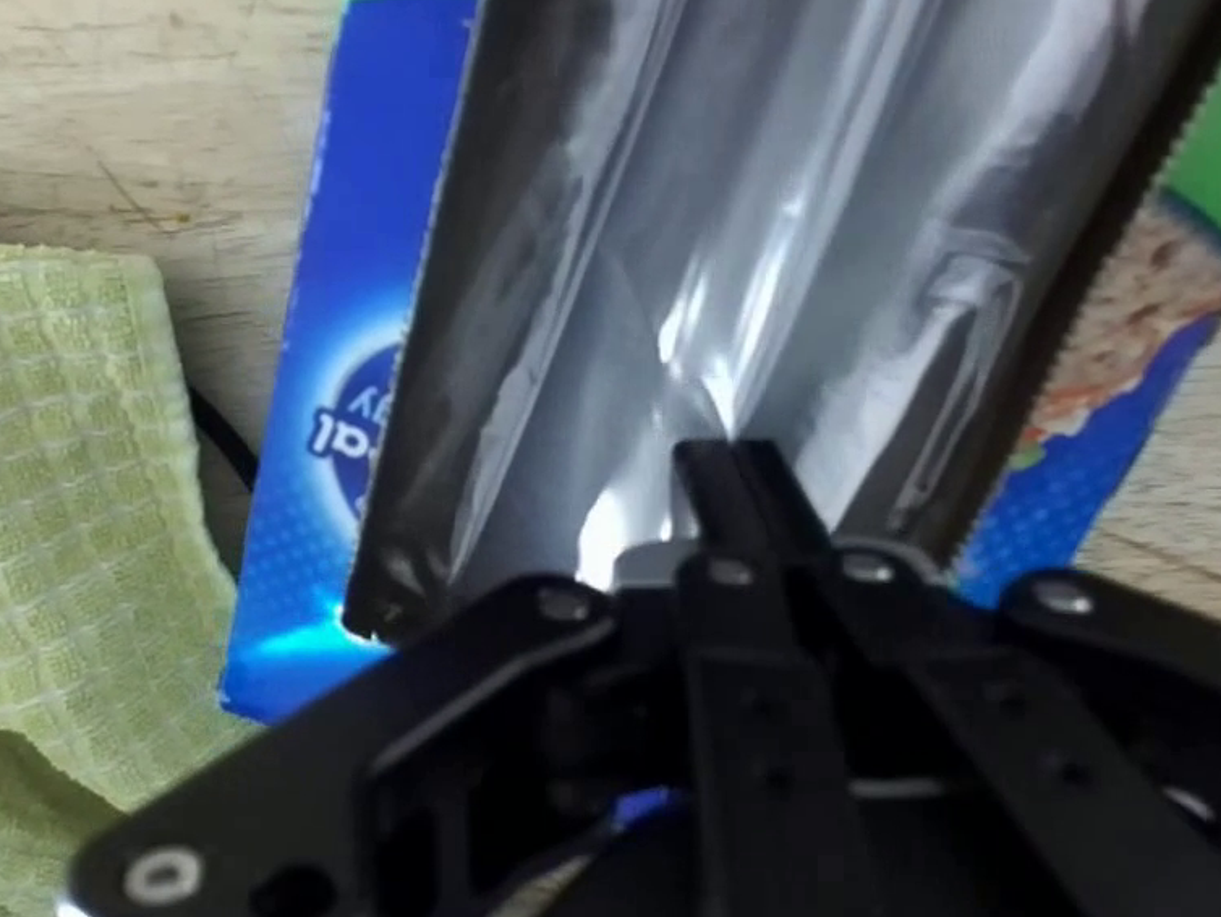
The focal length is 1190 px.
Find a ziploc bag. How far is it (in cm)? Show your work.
Pixel: (791, 140)
Edges: (438, 204), (1053, 358)
Apparent size = √((1053 − 438)² + (358 − 204)²) = 634 px
Actual size ≈ 8.7 cm
Distance from the camera = focal length × actual size ÷ apparent size = 1190 × 8.7 ÷ 634 = 16.3 cm
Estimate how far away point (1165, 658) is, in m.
0.110
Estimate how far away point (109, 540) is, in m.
0.267
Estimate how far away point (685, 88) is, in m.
0.156
